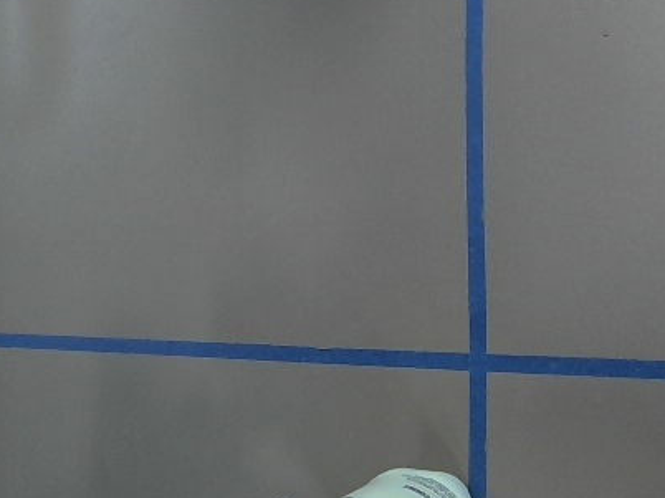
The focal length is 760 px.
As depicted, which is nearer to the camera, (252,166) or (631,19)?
(631,19)

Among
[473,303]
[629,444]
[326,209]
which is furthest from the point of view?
[326,209]

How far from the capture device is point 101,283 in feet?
1.739

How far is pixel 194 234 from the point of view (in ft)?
1.667

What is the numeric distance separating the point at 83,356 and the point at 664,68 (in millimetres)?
411

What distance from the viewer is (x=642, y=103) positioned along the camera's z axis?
1.375ft

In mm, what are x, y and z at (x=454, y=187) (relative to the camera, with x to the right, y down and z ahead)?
(72, -36, 451)

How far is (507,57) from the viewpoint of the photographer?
447 millimetres

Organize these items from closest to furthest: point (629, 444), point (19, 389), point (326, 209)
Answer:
point (629, 444) < point (326, 209) < point (19, 389)

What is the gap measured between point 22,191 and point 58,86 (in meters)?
0.081

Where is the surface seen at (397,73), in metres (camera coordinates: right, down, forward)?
(0.040, -0.108, 0.469)

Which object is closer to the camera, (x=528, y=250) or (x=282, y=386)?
(x=528, y=250)

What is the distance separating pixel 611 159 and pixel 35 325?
0.401 meters

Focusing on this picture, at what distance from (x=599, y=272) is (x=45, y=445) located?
1.268ft

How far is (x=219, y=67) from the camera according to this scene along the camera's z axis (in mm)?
512

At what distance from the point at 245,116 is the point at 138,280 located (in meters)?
0.133

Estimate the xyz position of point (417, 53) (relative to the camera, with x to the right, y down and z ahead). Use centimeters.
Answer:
(5.2, -12.0, 46.6)

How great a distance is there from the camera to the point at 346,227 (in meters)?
0.472

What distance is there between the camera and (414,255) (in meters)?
0.456

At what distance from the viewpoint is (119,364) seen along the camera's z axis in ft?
1.706

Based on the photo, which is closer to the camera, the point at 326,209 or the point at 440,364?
the point at 440,364

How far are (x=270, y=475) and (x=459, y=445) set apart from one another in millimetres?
120

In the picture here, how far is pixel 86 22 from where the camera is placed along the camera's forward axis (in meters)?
0.552
